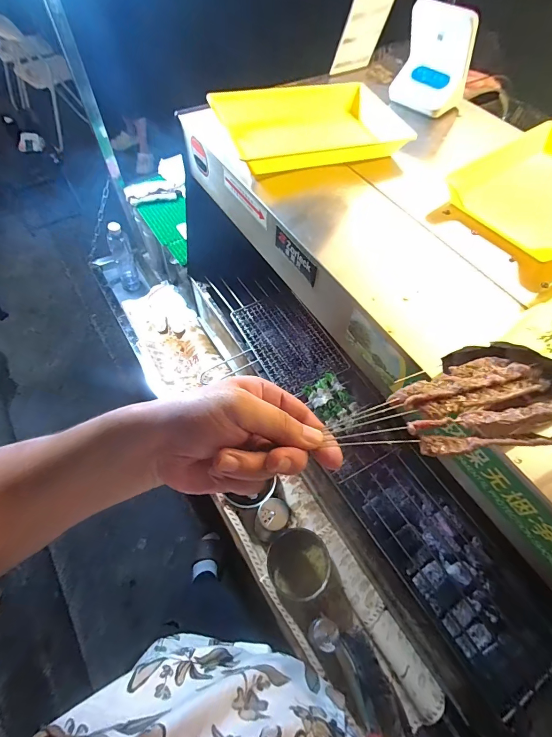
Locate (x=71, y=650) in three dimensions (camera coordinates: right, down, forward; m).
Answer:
(-0.620, 0.855, 1.030)

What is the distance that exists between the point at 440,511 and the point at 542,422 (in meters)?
0.51

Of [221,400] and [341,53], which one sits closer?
[221,400]

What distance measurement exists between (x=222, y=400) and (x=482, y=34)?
161.7 centimetres

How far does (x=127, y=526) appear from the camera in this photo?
128.5 centimetres

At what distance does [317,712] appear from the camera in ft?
1.15

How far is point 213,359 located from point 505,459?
777 millimetres

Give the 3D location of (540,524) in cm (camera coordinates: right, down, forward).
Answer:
(25.7, 15.2, 33.7)

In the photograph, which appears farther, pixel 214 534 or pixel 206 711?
pixel 214 534

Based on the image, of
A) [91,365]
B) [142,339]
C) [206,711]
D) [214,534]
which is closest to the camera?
[206,711]

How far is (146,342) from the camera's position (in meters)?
1.02

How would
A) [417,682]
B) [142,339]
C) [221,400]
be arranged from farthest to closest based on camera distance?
[142,339], [417,682], [221,400]

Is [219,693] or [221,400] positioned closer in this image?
[221,400]

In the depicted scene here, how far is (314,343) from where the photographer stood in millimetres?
824

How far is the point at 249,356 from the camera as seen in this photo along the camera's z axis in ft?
2.62

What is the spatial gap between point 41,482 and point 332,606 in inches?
27.89

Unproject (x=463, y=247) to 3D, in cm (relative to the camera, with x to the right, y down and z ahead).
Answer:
(27.6, -17.8, 51.4)

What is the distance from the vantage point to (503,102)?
1.14 metres

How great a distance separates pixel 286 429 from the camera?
0.747 ft

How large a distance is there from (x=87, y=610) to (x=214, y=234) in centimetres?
129.5

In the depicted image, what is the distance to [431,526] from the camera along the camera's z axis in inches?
27.94

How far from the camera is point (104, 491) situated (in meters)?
0.24

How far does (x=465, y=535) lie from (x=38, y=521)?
30.11 inches
